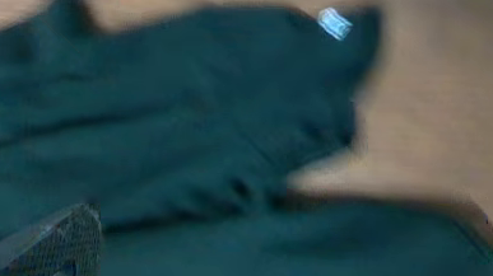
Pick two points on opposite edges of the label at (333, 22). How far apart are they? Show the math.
Actual size ≈ 3.1 cm
Edge pixels: (320, 11), (347, 34)
Size in the image = √((347 - 320)² + (34 - 11)²) = 35 px
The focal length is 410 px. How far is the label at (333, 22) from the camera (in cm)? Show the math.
Depth = focal length · actual size / size in the image = 410 · 3.1 / 35 = 36.3 cm
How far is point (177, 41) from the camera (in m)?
0.37
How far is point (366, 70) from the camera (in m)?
0.34
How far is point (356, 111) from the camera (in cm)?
33.1
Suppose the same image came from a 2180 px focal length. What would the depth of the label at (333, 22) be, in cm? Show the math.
Depth = focal length · actual size / size in the image = 2180 · 3.1 / 35 = 193.1 cm
